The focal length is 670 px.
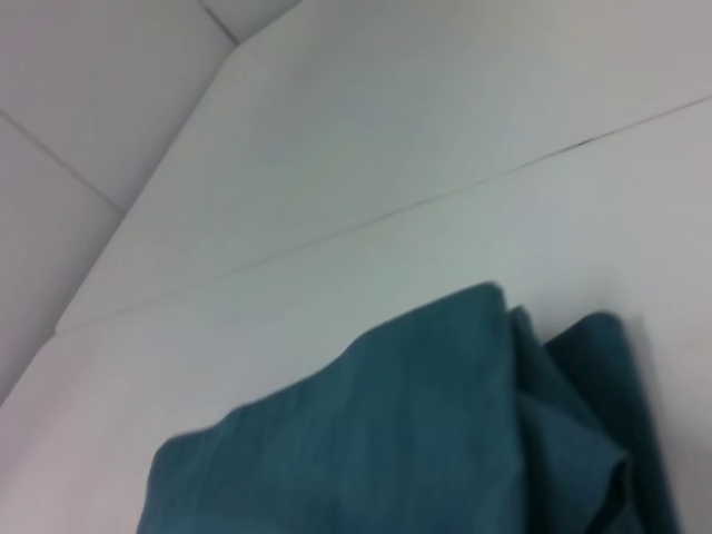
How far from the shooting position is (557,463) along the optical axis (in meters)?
0.242

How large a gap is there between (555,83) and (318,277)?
0.207 meters

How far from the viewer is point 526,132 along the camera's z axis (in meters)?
0.428

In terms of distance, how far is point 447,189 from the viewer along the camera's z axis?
0.447 meters

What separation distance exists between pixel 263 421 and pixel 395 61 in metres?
0.394

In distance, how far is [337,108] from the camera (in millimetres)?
677

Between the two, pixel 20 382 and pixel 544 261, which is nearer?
pixel 544 261

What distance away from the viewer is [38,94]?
3.049 feet

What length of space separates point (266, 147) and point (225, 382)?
1.130ft

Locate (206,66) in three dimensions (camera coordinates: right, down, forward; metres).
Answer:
(-0.262, -0.343, 1.139)

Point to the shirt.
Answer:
(422, 444)

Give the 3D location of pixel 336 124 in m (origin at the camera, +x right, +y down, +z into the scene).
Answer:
(-0.025, -0.141, 0.653)

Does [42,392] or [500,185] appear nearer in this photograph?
[500,185]

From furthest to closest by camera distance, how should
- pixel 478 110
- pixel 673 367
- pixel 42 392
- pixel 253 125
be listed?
1. pixel 253 125
2. pixel 42 392
3. pixel 478 110
4. pixel 673 367

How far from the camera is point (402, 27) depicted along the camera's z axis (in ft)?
2.301

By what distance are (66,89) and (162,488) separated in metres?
0.719

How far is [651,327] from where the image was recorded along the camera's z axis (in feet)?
0.911

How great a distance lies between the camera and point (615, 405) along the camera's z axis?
264 mm
